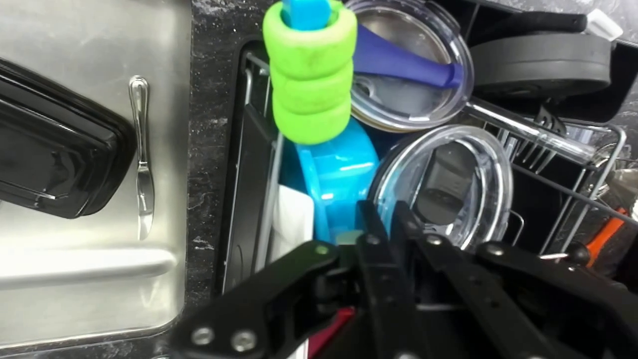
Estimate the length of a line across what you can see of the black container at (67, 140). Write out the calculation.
Actual span ≈ 14.5 cm
Edge pixels: (38, 210), (71, 92)
Apparent span = √((71 − 38)² + (210 − 92)²) = 123 px
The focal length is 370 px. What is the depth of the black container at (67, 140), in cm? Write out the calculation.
Distance from the camera = focal length × actual span / apparent span = 370 × 14.5 / 123 = 43.6 cm
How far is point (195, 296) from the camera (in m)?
0.434
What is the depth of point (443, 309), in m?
0.096
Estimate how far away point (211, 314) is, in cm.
9.0
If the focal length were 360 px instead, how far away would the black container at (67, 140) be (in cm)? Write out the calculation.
Distance from the camera = focal length × actual span / apparent span = 360 × 14.5 / 123 = 42.4 cm
